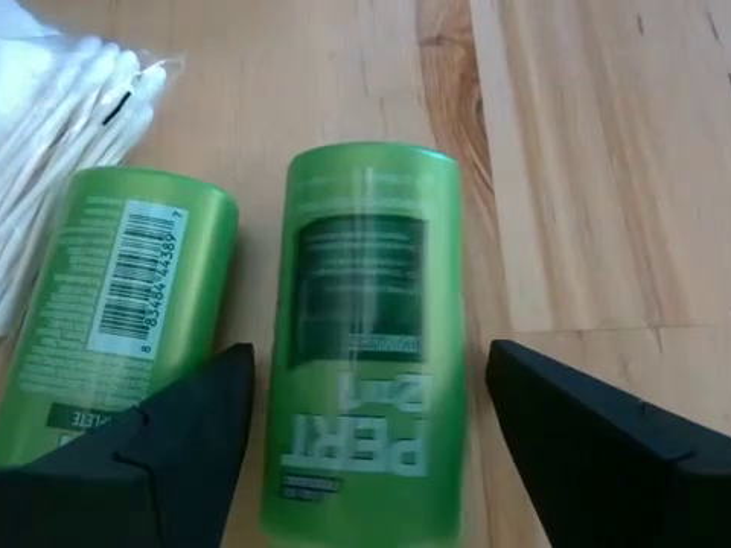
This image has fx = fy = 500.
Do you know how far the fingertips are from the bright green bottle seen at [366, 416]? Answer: approximately 2.5 cm
